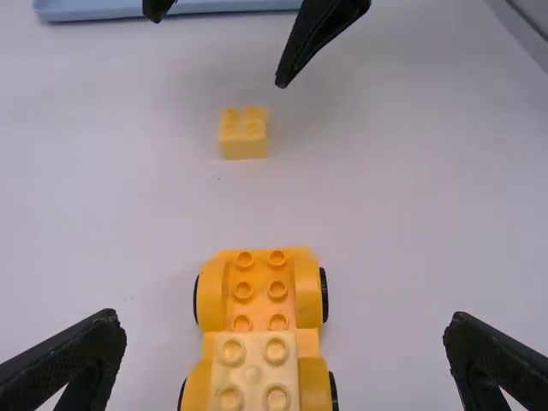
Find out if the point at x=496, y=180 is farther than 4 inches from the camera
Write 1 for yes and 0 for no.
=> 1
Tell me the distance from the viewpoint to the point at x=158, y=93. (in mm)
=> 298
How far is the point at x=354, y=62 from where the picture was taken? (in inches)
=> 12.5
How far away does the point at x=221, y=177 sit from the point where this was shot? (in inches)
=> 9.2
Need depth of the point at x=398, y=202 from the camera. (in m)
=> 0.215
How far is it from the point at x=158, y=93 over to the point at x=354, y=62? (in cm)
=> 18.5
